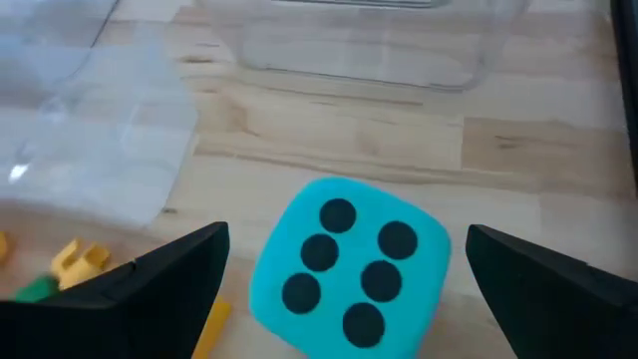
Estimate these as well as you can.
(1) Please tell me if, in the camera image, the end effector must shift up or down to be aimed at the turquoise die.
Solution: down
